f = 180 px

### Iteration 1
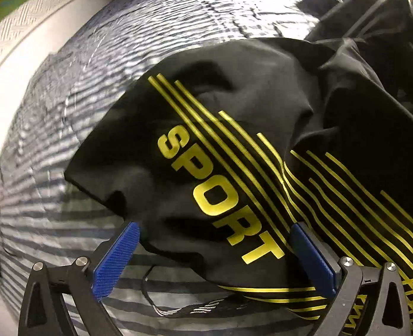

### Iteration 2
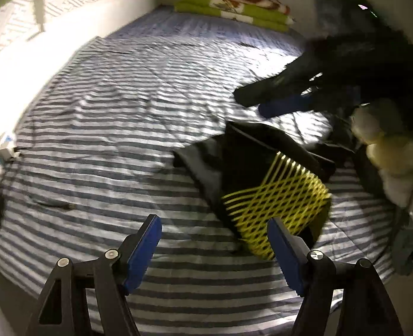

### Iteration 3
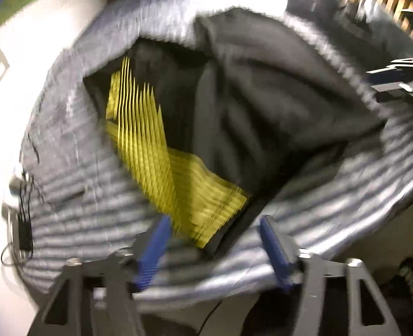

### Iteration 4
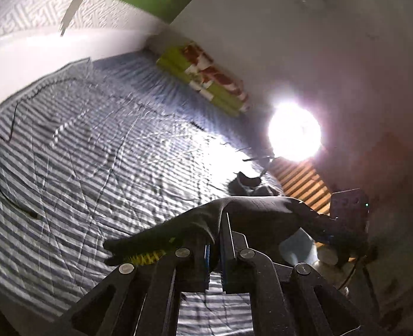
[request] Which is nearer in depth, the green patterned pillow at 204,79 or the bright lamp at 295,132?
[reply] bright lamp
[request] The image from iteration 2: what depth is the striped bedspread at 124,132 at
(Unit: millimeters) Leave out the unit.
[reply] 339
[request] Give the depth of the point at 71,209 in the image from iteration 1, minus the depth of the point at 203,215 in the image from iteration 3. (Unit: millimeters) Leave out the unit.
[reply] -63
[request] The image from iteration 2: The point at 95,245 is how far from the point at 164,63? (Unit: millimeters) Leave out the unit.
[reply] 520
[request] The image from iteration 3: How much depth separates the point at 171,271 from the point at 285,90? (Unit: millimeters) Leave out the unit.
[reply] 53
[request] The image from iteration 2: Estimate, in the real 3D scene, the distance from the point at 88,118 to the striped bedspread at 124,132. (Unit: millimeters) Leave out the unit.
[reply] 114
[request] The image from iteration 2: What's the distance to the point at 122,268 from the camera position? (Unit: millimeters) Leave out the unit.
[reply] 70
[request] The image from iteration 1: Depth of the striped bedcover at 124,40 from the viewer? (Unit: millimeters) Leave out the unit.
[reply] 270
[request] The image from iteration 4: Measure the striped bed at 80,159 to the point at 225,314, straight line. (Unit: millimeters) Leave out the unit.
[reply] 500
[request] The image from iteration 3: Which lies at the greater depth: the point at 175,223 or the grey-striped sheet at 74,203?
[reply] grey-striped sheet at 74,203
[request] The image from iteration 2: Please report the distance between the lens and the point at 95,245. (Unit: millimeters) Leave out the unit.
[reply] 224
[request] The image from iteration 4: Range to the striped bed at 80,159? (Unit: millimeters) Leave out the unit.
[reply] 366
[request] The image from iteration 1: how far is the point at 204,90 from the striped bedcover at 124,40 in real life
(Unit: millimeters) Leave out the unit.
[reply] 283
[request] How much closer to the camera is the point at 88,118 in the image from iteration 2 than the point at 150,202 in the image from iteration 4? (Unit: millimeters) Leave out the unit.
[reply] 87
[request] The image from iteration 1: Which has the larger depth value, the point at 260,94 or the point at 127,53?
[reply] point at 127,53
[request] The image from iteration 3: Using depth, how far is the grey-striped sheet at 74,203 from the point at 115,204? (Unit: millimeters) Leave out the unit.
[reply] 101
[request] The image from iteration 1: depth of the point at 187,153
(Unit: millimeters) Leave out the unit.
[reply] 128
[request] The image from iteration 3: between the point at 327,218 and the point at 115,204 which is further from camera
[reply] point at 115,204
